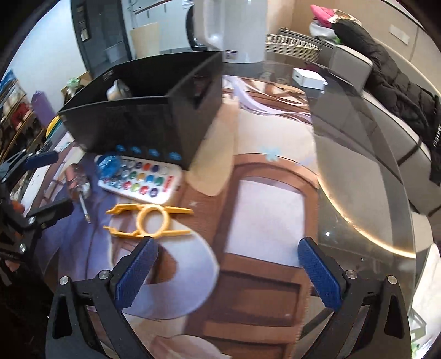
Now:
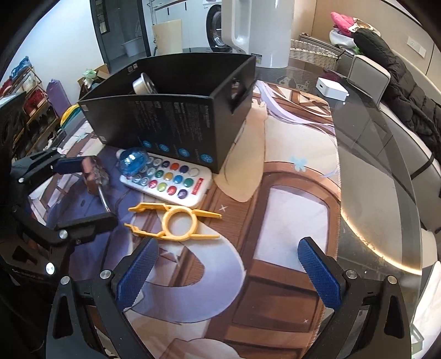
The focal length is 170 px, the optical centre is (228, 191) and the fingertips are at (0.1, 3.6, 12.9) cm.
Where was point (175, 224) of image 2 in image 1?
[149, 222]
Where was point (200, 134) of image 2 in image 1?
[164, 133]
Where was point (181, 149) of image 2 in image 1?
[151, 149]
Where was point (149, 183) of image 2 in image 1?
[124, 185]
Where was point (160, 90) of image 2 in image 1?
[136, 93]
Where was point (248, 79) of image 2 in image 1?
[215, 75]
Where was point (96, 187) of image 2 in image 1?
[78, 194]
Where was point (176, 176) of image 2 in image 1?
[148, 176]
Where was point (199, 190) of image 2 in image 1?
[169, 187]
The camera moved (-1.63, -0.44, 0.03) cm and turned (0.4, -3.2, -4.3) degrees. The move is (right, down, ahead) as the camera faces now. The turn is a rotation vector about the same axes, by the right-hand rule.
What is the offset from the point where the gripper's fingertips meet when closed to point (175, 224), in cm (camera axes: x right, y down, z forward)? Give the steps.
Match in image 1: (149, 222)
Lens distortion: too large to triangulate
Depth ≈ 12.3 cm
Right of the camera ≈ -4.0 cm
Down from the camera ≈ 2.5 cm
Offset = (right, down, depth) - fingertips = (-4.0, 2.5, 12.3) - (0.1, 3.6, 12.9) = (-4.1, -1.1, -0.6) cm
Between the fingers? maybe
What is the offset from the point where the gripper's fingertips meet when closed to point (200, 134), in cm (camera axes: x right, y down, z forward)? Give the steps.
Match in image 1: (164, 133)
Lens distortion: too large to triangulate
Depth ≈ 11.0 cm
Right of the camera ≈ -1.9 cm
Down from the camera ≈ -3.9 cm
Offset = (right, down, depth) - fingertips = (-1.9, -3.9, 11.0) - (0.1, 3.6, 12.9) = (-2.0, -7.5, -1.9) cm
Between the fingers? no
